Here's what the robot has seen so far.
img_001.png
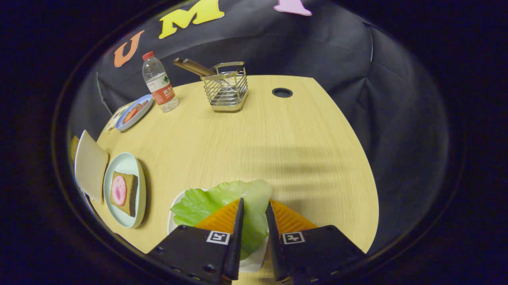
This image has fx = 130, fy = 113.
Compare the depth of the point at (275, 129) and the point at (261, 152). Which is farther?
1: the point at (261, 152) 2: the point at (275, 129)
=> 2
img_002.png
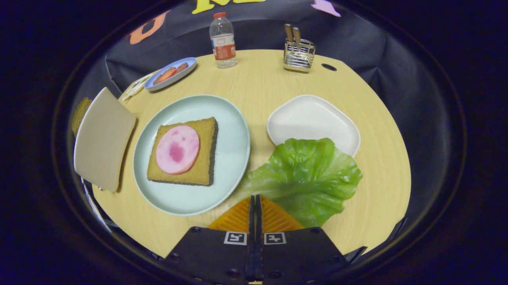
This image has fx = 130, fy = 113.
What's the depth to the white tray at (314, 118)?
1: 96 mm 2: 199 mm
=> 2
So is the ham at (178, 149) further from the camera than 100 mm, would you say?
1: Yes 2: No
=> 1
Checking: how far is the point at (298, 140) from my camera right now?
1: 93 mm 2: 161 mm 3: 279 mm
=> 2
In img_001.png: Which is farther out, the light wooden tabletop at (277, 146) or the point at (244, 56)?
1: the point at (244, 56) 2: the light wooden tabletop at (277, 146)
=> 1
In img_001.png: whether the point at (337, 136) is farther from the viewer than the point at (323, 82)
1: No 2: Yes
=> 1
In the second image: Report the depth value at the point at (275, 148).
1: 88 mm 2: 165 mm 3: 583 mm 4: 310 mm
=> 2
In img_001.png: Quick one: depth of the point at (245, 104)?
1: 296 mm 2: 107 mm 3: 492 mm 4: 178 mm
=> 1
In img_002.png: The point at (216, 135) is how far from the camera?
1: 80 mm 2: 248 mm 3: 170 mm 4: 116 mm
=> 3
